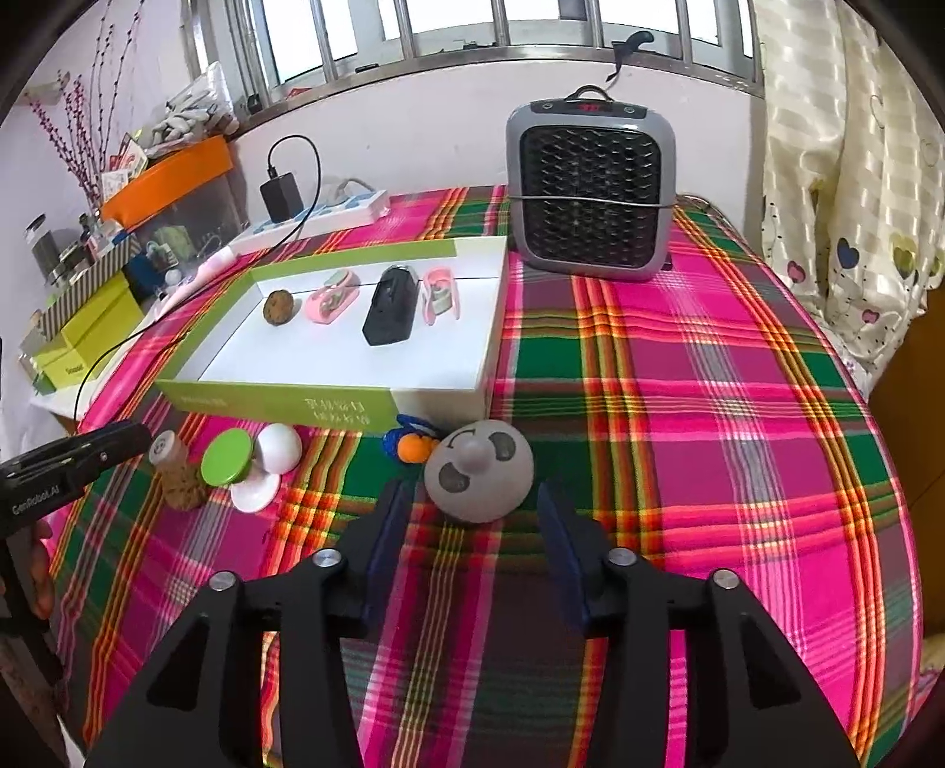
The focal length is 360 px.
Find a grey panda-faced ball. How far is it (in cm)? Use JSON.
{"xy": [480, 473], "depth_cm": 13.7}
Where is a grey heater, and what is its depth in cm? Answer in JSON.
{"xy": [592, 166], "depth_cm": 18.7}
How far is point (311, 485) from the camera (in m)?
0.162
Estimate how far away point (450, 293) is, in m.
0.231
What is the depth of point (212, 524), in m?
0.150
